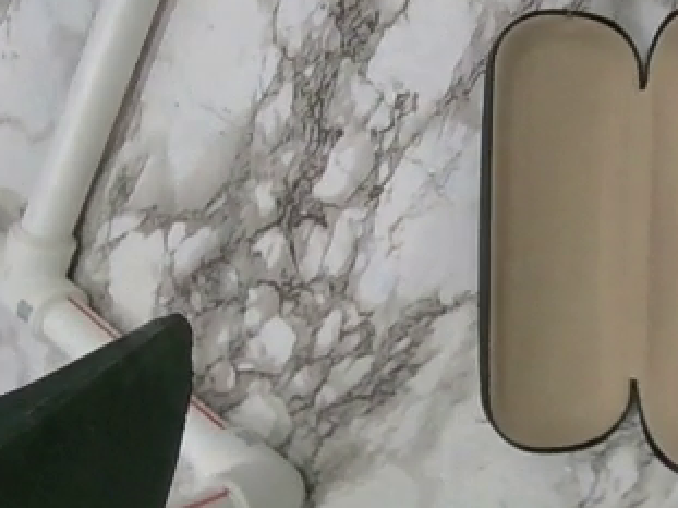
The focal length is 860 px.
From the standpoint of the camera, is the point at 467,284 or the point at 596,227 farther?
the point at 467,284

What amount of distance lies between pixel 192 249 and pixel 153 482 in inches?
12.45

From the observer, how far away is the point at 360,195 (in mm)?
389

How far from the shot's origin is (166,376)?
0.14 metres

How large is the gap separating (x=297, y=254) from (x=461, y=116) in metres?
0.11

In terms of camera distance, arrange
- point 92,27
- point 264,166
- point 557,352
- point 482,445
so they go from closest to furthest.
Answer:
point 557,352
point 482,445
point 264,166
point 92,27

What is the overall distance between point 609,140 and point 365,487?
19.3 cm

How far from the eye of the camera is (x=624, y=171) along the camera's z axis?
0.31 metres

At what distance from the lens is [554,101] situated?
0.997 ft

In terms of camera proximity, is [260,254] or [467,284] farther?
[260,254]

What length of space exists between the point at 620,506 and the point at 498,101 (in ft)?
0.54

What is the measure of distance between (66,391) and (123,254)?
374mm

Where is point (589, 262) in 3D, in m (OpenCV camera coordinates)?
(0.096, 0.003, 0.320)

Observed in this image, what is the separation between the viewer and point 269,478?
0.39 metres

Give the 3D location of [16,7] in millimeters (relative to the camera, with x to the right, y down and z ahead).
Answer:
(-183, -142, 522)

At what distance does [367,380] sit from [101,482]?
10.86 inches

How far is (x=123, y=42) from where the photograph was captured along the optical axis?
447 mm

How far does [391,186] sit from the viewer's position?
0.38 meters

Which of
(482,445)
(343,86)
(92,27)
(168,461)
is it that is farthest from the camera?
(92,27)

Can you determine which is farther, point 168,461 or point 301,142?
point 301,142

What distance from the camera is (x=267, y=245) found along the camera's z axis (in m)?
0.42

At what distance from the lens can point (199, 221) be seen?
447 millimetres

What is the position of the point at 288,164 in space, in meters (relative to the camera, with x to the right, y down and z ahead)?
(-0.023, -0.042, 0.412)
